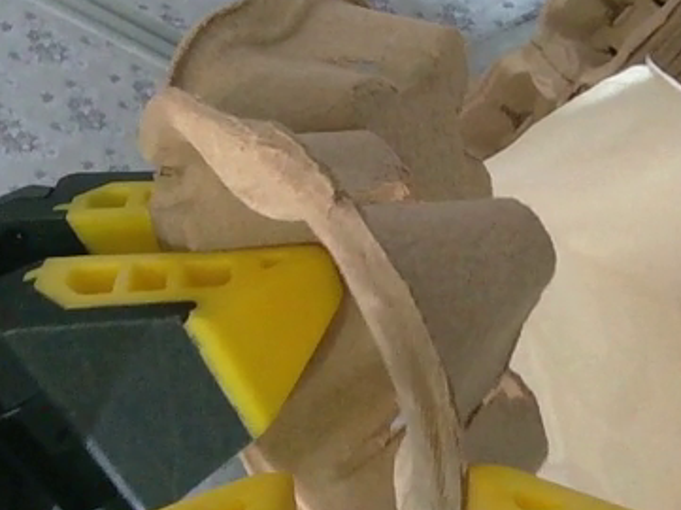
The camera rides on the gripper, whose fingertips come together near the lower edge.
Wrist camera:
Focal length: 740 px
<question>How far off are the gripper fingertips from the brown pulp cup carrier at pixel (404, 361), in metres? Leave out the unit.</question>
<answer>0.018</answer>
